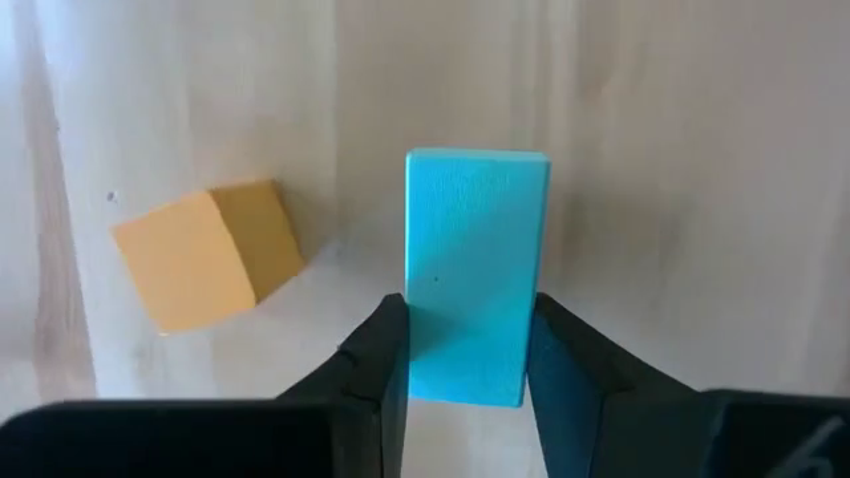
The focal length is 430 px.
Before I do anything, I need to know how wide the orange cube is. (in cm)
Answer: 3.0 centimetres
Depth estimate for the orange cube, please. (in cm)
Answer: 10.2 centimetres
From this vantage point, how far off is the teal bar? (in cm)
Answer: 9.2 centimetres
